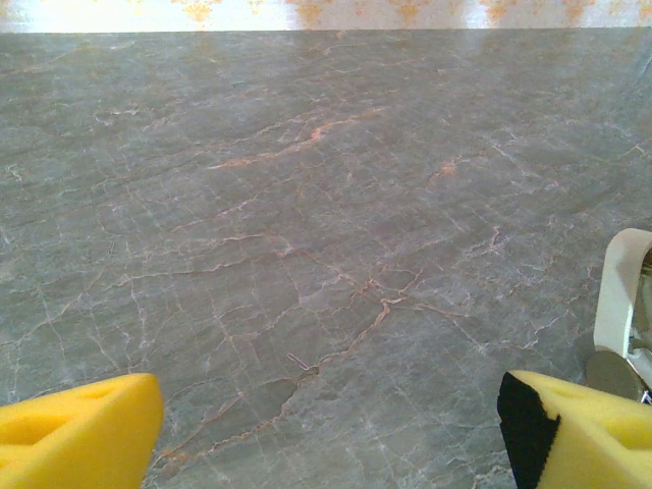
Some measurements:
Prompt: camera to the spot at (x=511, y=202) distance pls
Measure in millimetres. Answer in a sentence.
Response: The spot at (x=511, y=202) has a depth from the camera of 292 mm.

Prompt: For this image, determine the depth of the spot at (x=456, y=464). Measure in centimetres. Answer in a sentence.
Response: From the viewpoint of this photo, the spot at (x=456, y=464) is 16.2 cm away.

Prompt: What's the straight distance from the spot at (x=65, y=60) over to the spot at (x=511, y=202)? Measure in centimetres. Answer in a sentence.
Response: distance from the spot at (x=65, y=60) to the spot at (x=511, y=202) is roughly 46.1 cm

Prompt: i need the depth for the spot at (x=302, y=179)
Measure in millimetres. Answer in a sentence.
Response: From the viewpoint of this photo, the spot at (x=302, y=179) is 295 mm away.

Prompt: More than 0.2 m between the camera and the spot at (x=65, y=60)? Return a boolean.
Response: true

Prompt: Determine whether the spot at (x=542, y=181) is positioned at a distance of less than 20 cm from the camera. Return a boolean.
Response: false

